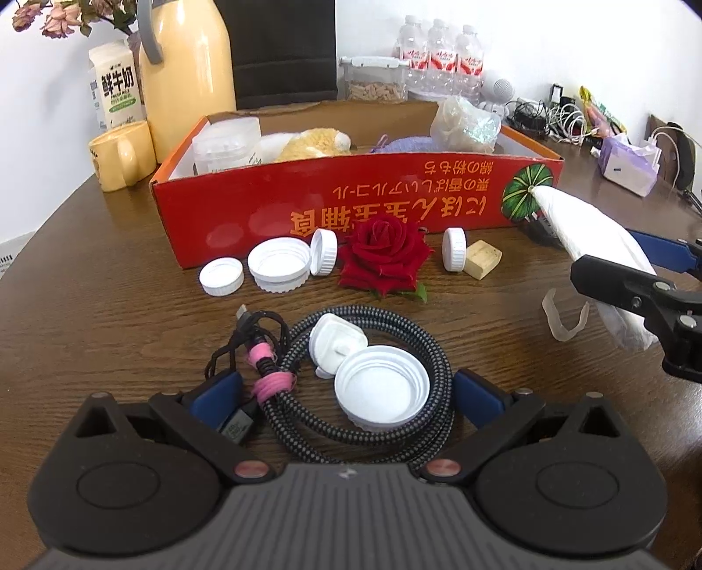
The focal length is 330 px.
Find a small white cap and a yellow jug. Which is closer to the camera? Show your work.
Small white cap: pixel (336, 342), depth: about 15.3 cm
Yellow jug: pixel (187, 75), depth: about 32.1 cm
Depths: 15.3 < 32.1
Closer to the camera: small white cap
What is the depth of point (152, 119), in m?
0.355
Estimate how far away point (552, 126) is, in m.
0.599
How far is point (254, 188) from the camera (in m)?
0.190
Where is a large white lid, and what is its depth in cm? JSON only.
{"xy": [381, 390], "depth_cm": 13.8}
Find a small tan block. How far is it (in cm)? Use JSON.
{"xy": [483, 260], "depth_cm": 21.1}
